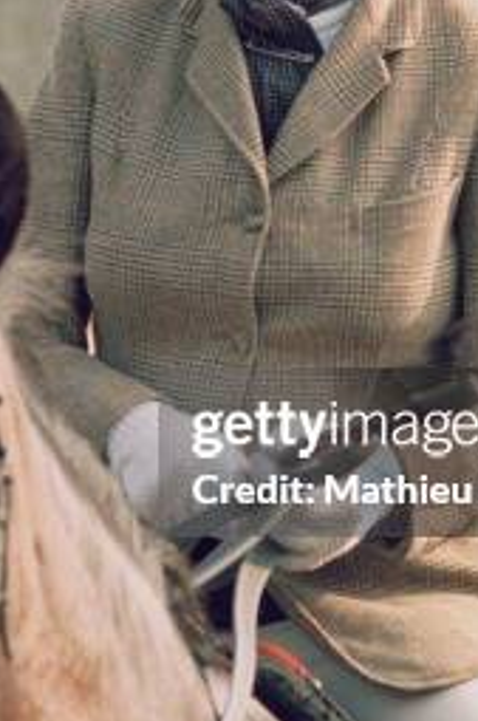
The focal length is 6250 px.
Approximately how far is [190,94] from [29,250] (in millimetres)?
289

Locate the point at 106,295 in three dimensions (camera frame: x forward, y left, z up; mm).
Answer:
(7407, 157, 77)

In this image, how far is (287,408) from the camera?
729 cm

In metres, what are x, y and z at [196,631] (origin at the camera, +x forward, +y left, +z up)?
(6.62, 0.04, -0.29)

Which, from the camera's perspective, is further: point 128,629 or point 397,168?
point 397,168

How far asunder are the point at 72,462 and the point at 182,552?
1.94 ft

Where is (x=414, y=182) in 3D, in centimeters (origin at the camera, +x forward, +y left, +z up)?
(738, -21, 21)

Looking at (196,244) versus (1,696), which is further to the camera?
(196,244)

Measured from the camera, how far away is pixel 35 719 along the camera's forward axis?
5.78m

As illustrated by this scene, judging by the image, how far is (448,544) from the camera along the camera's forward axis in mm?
7555

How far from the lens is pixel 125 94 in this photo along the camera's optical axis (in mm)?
7684

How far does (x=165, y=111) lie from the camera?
7.61m

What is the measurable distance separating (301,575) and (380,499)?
38 cm

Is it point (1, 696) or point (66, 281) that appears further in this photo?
point (66, 281)

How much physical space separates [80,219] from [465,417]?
69 cm

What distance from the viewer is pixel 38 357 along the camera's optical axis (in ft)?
23.4

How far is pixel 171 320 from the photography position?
7.39 meters

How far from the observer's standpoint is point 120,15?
309 inches

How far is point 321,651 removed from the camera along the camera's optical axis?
7.39m

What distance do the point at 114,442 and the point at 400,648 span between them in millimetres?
538

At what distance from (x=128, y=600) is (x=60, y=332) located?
44.9 inches
